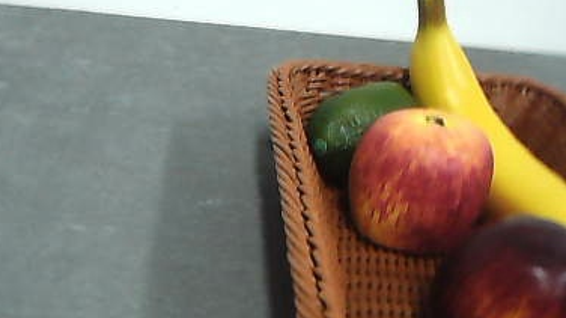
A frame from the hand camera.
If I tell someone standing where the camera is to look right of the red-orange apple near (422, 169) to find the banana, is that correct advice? yes
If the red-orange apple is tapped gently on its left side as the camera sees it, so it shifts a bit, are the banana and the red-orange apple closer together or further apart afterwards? closer together
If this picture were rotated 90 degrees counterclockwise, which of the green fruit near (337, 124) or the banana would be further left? the green fruit
